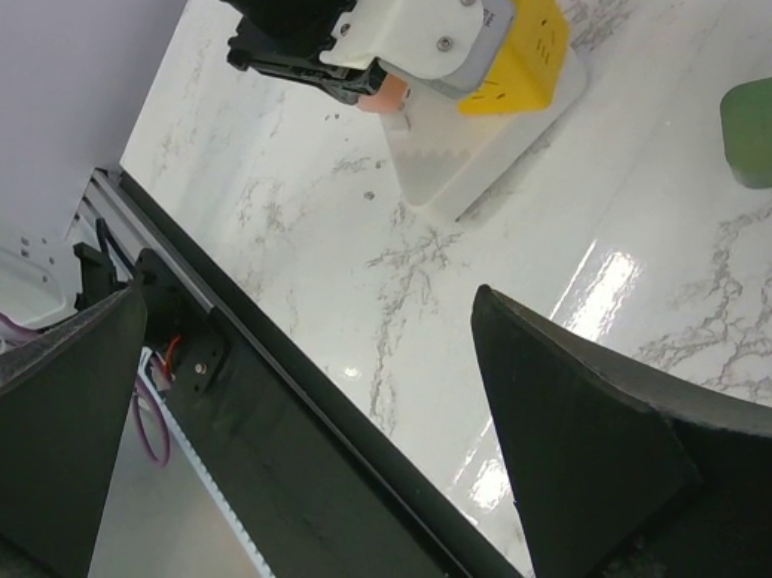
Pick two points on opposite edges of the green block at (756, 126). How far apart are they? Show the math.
Actual size: about 5.2 cm
Opposite edges: (756, 80), (756, 189)
Apparent size = 189 - 80 = 109 px
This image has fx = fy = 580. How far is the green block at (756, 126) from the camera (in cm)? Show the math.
Depth = focal length * actual size / apparent size = 580 * 5.2 / 109 = 27.7 cm
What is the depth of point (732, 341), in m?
0.282
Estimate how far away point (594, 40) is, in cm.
36.0
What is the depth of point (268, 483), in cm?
46.9
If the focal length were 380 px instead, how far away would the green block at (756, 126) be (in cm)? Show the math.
Depth = focal length * actual size / apparent size = 380 * 5.2 / 109 = 18.1 cm
